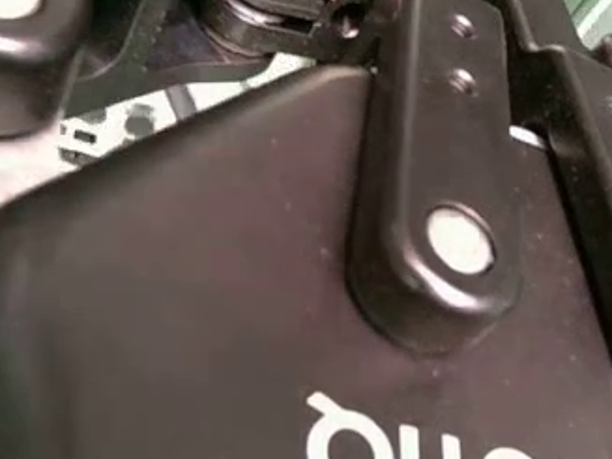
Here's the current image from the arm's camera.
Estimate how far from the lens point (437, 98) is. roughly 0.085 m
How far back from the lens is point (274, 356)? roughly 0.066 m
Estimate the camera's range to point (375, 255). roughly 0.070 m
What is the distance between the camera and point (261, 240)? roughly 0.074 m
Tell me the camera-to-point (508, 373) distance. roughly 0.074 m
